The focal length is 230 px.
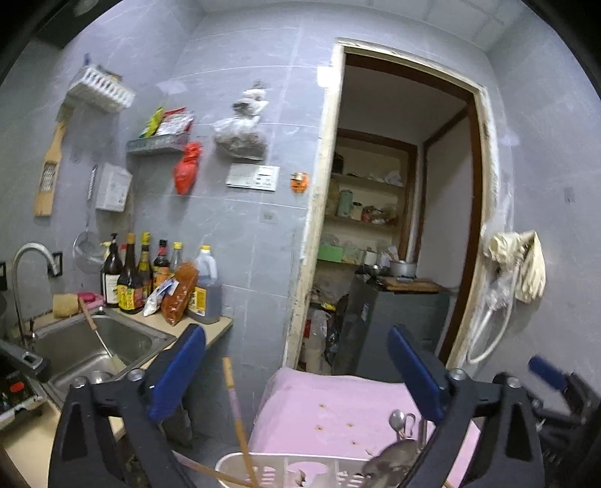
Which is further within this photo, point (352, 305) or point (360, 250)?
point (360, 250)

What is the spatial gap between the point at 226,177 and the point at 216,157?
9.5cm

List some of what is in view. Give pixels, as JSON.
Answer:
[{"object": "steel sink", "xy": [94, 349]}]

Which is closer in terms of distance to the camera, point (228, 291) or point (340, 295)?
point (228, 291)

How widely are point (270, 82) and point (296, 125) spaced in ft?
0.798

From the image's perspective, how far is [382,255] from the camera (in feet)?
6.129

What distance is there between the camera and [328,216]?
202.5cm

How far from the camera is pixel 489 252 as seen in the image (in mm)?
653

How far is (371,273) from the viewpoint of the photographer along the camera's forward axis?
4.796ft

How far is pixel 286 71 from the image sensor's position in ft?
2.248

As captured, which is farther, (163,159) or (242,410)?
(242,410)

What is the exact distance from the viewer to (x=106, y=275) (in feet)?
1.947

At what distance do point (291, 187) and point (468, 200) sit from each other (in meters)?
1.070

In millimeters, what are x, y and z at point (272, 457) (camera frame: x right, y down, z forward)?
(-27, 210, 181)

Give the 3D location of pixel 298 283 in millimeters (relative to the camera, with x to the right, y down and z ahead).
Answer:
(6, 74, 779)

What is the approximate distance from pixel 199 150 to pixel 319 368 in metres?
1.702

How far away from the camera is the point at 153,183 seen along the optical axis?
778mm

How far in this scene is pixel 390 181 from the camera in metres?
1.895
